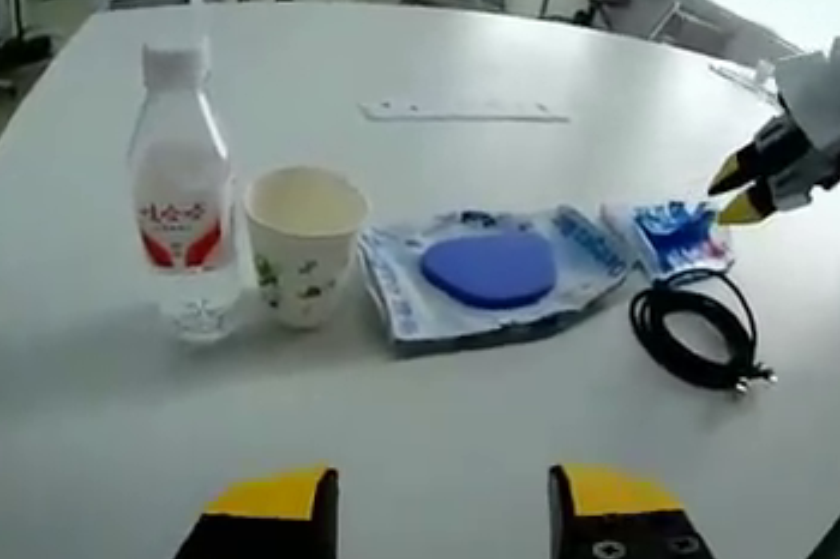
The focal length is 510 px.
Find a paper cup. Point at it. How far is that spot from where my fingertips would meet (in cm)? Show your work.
Where the fingertips would meet: at (435, 444), depth ~ 12.4 cm
Paper cup: at (303, 209), depth ~ 30.6 cm
Ahead = object depth - fingertip depth = 30.6 - 12.4 = 18.2 cm
Right of the fingertips ~ -8.5 cm
Down from the fingertips ~ -7.5 cm
Total distance = sqrt(ahead**2 + right**2 + down**2) = sqrt(18.2**2 + (-8.5)**2 + (-7.5)**2) = 21.4 cm
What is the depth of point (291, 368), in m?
0.282
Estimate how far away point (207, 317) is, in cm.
27.1
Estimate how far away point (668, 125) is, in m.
0.774
